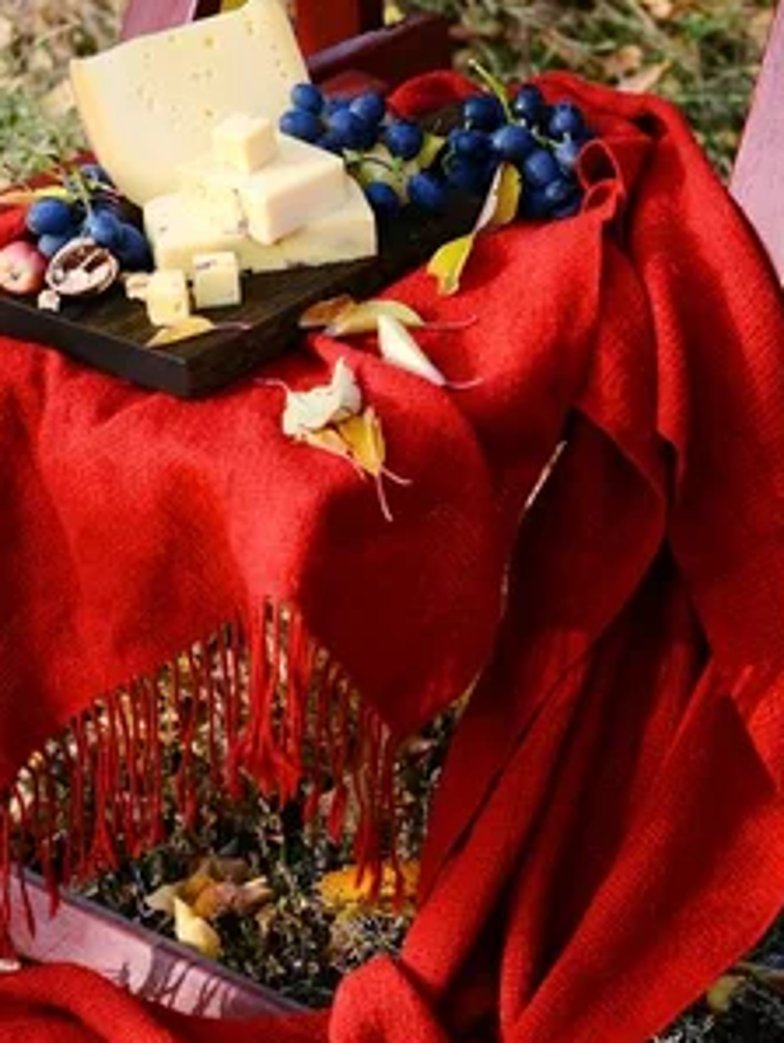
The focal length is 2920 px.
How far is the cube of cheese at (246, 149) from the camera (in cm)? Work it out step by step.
Edges: (213, 145), (278, 145)
True span: about 4.7 cm
Apparent span = 278 - 213 = 65 px
Distance = focal length * true span / apparent span = 2920 * 4.7 / 65 = 211.1 cm
